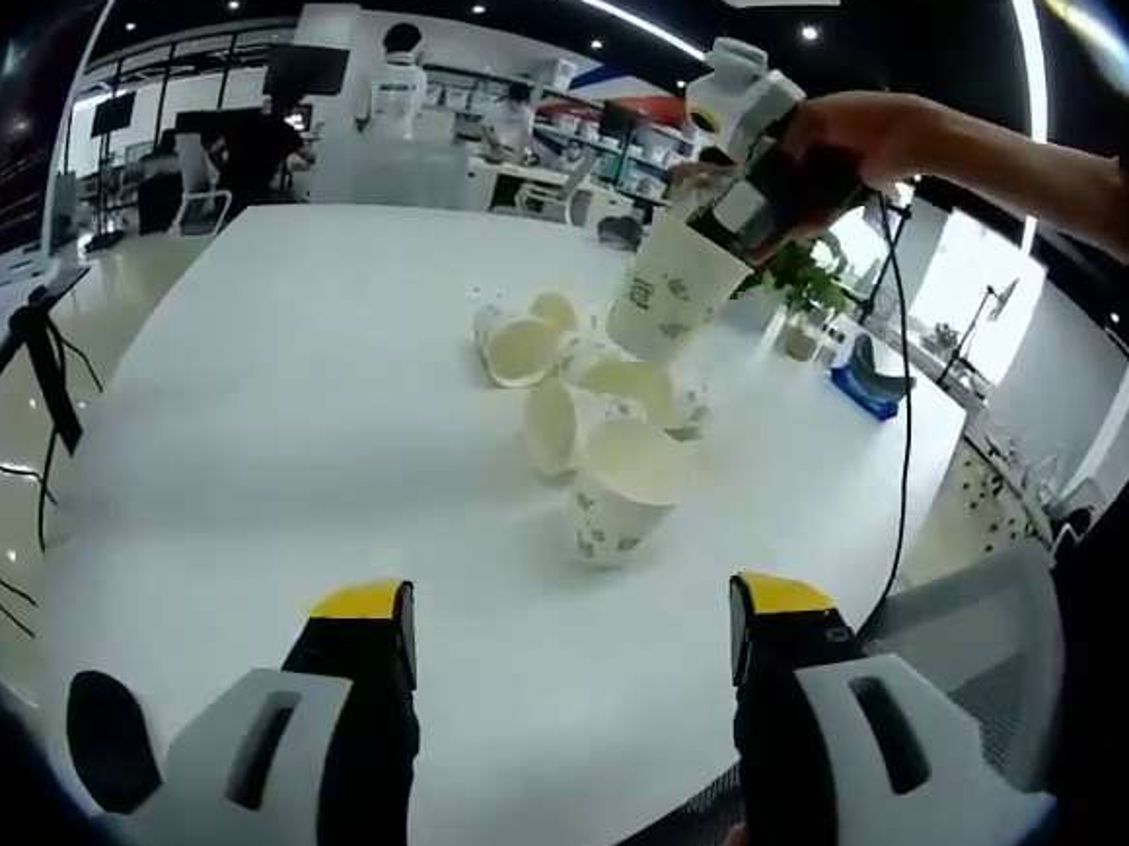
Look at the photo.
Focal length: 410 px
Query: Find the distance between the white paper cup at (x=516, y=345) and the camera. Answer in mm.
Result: 385 mm
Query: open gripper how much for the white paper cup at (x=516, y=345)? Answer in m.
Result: 0.079 m
